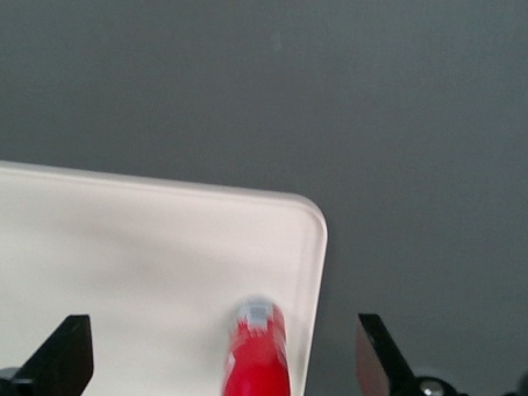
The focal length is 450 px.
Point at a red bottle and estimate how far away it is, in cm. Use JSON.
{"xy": [256, 395], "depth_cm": 31.9}
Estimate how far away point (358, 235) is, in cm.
41.5
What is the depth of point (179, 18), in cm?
38.2
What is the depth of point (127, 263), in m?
0.419
